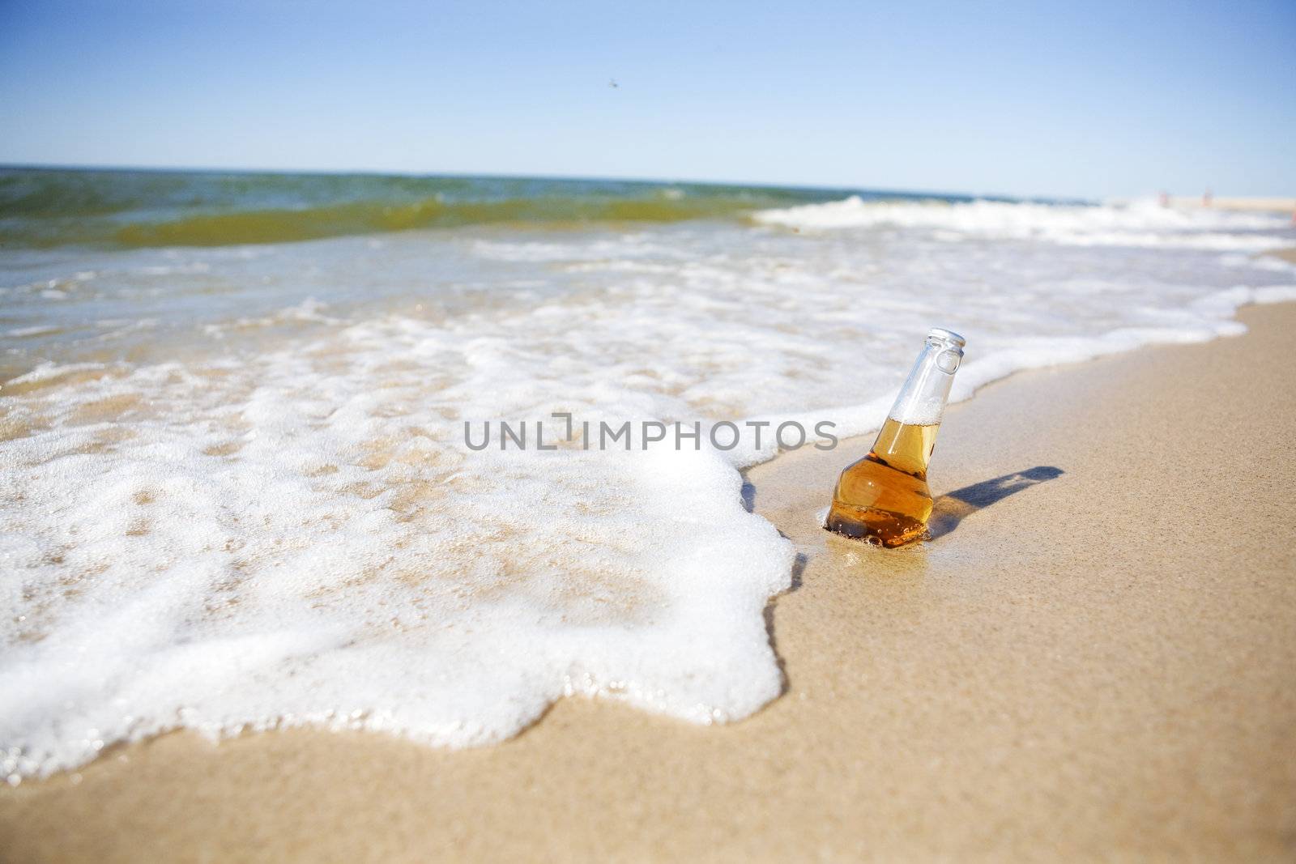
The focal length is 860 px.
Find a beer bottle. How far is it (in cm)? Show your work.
Position in the image: (901, 455)
Endpoints: (865, 538), (950, 333)
Apparent size = sqrt((950 - 865)**2 + (538 - 333)**2) = 222 px
Actual size ~ 14.0 cm
Distance from the camera = focal length * actual size / apparent size = 860 * 14.0 / 222 = 54.2 cm
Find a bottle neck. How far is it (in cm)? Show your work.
Position in the image: (928, 382)
Endpoints: (907, 423), (952, 334)
Apparent size = sqrt((952 - 907)**2 + (423 - 334)**2) = 100 px
Actual size ~ 6.0 cm
Distance from the camera = focal length * actual size / apparent size = 860 * 6.0 / 100 = 51.6 cm
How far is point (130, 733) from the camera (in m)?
0.395
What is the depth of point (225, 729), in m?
0.399
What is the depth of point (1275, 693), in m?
0.405
